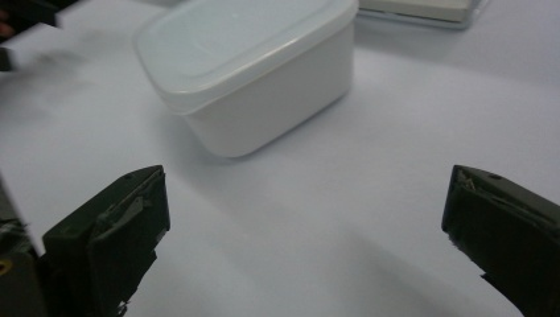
- larger camera distance the surface at column 48, row 169 or the surface at column 395, row 127: surface at column 48, row 169
- viewer distance to the surface at column 35, row 194 (m): 0.230
- viewer distance to the surface at column 211, row 201 (m): 0.182
- distance the surface at column 414, row 299 to the surface at column 526, row 27 (m): 0.208
- the surface at column 373, row 37 range from camera (m): 0.242
